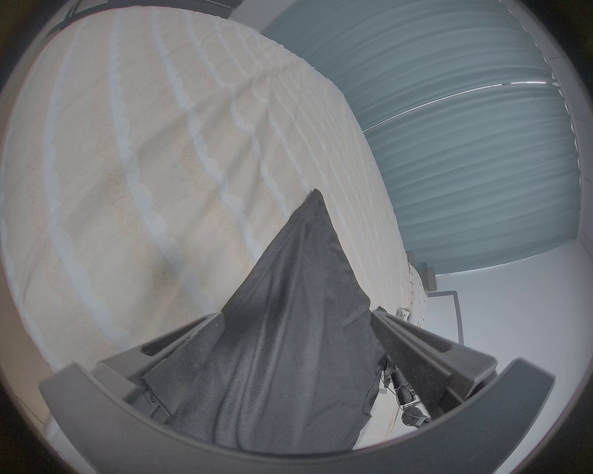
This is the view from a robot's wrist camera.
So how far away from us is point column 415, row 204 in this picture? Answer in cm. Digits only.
128.6
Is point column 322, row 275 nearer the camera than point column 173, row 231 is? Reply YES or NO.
NO.
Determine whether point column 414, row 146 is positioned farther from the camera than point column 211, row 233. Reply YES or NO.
YES.
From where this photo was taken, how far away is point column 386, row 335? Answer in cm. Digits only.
6.9
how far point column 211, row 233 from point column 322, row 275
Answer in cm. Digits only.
17.6
